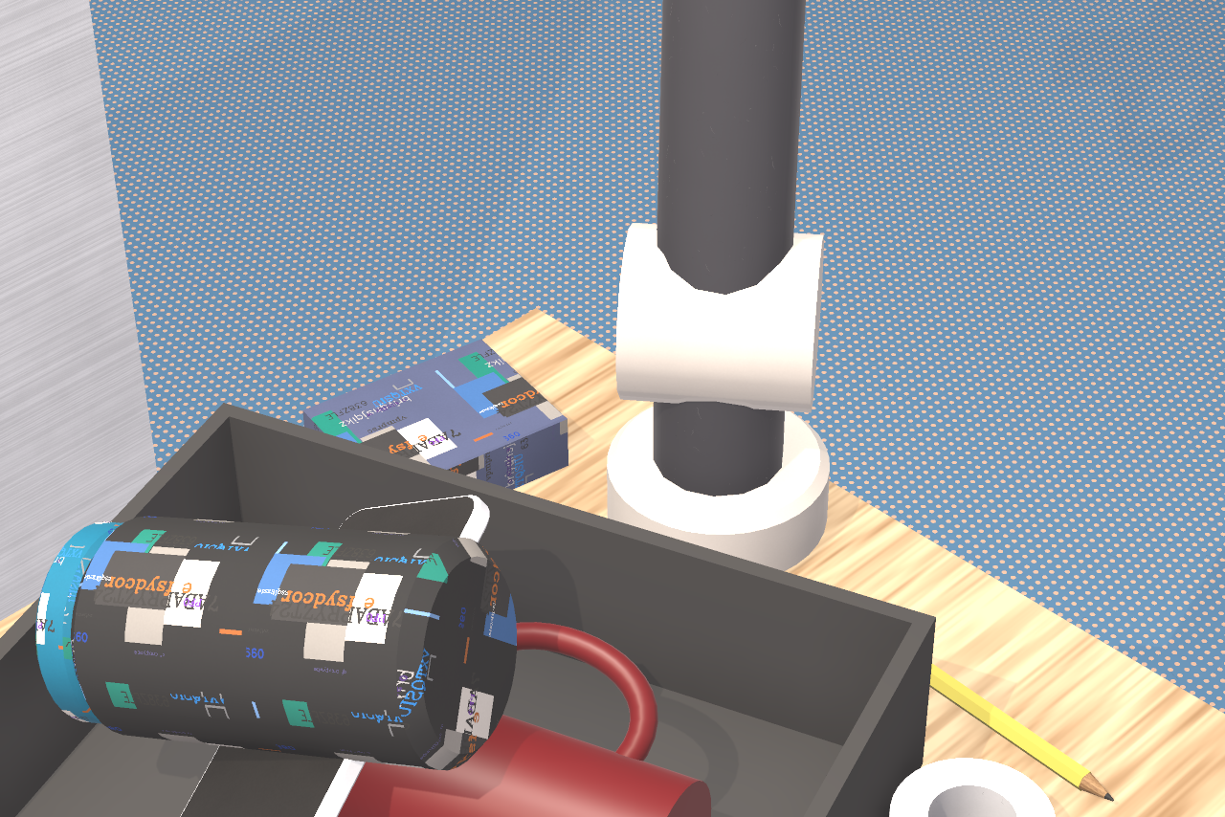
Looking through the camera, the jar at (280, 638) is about 872 millimetres away.
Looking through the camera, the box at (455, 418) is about 1133 millimetres away.
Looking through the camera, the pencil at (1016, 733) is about 1011 millimetres away.
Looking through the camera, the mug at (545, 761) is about 915 millimetres away.
